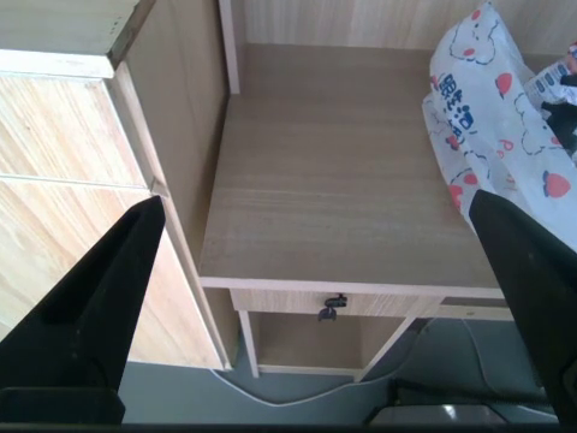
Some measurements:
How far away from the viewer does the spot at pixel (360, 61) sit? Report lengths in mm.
699

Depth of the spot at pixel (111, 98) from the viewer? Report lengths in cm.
29.6

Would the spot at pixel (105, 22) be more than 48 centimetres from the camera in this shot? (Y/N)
N

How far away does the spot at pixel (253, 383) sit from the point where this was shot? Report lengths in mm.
1047

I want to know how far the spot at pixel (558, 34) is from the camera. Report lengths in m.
0.693

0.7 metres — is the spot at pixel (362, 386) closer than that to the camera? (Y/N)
N

